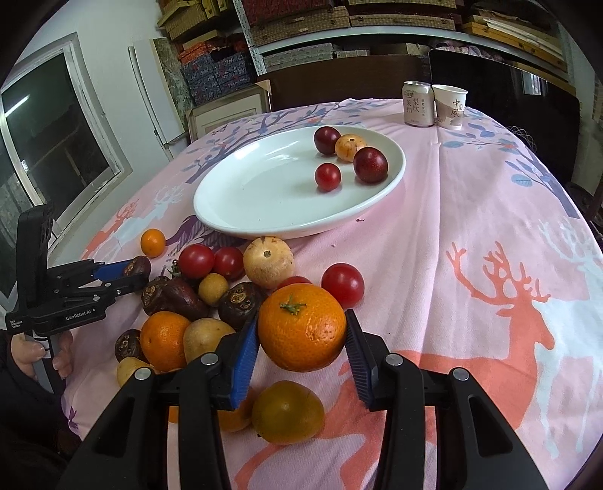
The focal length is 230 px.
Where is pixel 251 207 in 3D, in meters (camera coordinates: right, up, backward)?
(-0.059, 0.057, -0.260)

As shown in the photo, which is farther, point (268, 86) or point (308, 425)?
point (268, 86)

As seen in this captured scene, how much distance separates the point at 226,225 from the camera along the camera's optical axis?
229 mm

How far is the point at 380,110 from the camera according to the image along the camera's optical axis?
0.453 meters

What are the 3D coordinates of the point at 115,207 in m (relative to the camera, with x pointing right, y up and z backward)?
(-1.094, 0.291, -1.001)

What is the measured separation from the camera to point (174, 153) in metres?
1.321

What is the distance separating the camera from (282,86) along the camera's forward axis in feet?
3.399

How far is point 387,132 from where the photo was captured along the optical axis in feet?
1.177

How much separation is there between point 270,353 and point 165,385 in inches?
2.02

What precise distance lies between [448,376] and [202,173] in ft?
1.573

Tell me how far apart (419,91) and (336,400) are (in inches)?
18.79

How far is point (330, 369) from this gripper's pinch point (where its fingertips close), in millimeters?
35

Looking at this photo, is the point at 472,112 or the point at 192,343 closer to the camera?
the point at 192,343

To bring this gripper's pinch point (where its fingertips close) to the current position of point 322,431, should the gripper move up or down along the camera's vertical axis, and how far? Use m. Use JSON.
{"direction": "down", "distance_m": 0.061}

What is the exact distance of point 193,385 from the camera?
6.2 centimetres

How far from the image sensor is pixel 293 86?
1026 millimetres

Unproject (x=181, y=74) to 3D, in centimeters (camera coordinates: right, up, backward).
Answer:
(-87.5, 131.9, -111.0)

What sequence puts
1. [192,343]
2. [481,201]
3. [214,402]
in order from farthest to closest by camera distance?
[481,201]
[192,343]
[214,402]

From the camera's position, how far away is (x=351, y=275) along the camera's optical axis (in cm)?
14.9

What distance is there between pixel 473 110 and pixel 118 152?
1678mm

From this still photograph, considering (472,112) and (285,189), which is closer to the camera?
(285,189)

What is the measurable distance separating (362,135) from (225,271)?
0.260 meters

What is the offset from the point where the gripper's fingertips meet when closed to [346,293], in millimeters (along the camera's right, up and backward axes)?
(27, 13, -17)

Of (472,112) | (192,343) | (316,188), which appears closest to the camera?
(192,343)

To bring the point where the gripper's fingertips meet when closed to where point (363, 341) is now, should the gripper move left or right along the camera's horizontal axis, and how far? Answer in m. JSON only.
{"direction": "right", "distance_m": 0.024}

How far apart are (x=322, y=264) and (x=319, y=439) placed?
13.3 centimetres

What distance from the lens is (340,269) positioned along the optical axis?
0.497 ft
